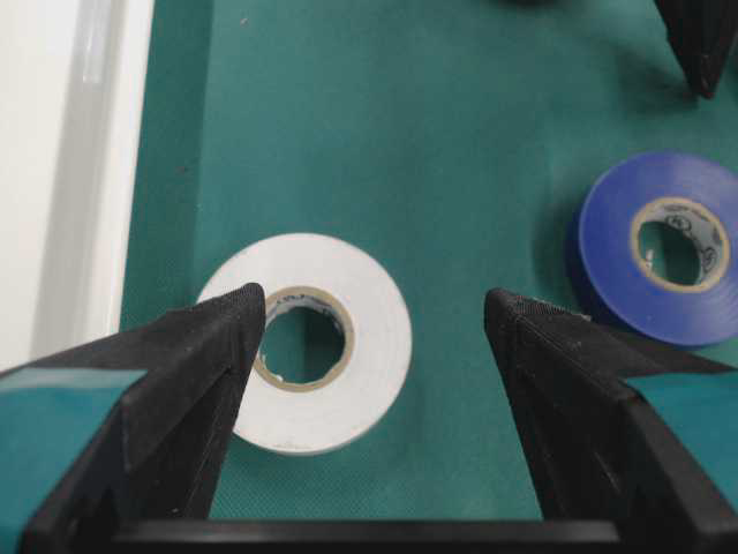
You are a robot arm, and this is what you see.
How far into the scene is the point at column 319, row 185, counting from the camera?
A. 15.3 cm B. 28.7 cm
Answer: B. 28.7 cm
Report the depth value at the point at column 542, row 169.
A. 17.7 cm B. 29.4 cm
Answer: B. 29.4 cm
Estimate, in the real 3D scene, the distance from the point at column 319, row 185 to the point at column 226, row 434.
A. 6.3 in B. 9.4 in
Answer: A. 6.3 in
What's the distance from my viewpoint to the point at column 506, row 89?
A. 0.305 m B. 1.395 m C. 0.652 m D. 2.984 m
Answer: A. 0.305 m
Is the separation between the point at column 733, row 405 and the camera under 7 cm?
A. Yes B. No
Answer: B. No
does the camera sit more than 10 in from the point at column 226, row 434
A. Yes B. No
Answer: B. No
